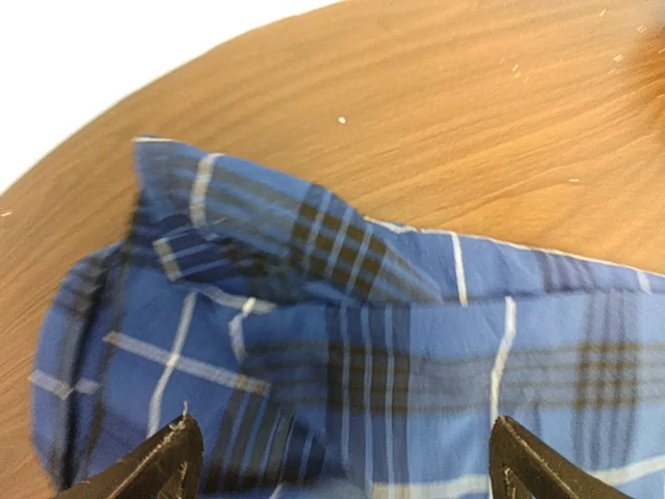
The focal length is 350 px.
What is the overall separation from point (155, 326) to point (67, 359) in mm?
59

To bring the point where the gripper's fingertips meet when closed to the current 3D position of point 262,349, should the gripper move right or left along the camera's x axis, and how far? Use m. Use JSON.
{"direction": "left", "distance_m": 0.037}

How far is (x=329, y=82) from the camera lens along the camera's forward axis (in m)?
0.220

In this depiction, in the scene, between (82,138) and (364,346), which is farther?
(82,138)

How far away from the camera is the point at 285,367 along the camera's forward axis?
5.94 inches

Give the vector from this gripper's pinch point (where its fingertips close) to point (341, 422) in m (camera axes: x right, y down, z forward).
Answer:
(-0.001, 0.017, 0.048)

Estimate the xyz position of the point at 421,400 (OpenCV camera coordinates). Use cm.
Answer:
(3.5, 6.1, 14.2)

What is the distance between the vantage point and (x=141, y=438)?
0.145 m

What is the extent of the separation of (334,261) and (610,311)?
0.460 feet

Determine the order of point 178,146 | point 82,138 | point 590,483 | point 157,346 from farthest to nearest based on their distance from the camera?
point 82,138
point 157,346
point 178,146
point 590,483

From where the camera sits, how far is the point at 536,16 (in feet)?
0.778

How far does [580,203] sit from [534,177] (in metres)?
0.035

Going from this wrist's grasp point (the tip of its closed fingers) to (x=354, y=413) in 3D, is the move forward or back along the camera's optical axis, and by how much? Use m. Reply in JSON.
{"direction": "forward", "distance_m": 0.049}

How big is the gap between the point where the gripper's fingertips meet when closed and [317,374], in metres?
0.058

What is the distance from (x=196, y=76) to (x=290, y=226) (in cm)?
18.9

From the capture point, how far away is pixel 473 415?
5.46 inches

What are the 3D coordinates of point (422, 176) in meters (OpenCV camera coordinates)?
(0.047, -0.048, 0.193)

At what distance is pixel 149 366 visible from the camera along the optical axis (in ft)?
0.504

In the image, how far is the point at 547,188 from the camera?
18.6 centimetres

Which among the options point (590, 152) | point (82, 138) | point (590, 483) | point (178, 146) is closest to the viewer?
point (590, 483)

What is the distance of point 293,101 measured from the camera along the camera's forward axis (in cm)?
21.7

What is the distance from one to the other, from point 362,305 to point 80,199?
0.225 metres

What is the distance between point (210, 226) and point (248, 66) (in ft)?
0.525

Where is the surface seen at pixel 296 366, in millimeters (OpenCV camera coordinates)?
(-20, 47, 151)

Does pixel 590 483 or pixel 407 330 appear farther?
pixel 407 330

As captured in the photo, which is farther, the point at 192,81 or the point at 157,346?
the point at 192,81

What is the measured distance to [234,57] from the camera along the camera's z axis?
0.237m
